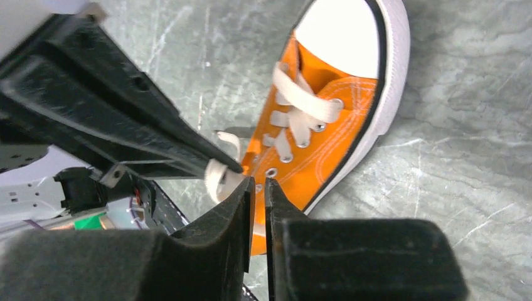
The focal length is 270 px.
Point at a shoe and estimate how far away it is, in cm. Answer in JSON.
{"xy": [329, 110], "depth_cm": 15.3}
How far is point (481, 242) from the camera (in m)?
0.16
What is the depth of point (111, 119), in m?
0.15
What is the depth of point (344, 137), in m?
0.17
